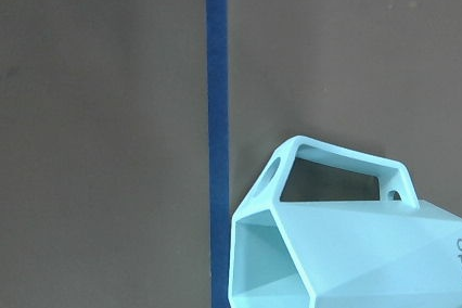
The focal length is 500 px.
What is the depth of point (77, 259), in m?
0.22
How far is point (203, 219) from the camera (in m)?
0.24
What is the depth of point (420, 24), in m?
0.28
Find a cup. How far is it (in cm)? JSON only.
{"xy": [354, 280], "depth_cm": 19.8}
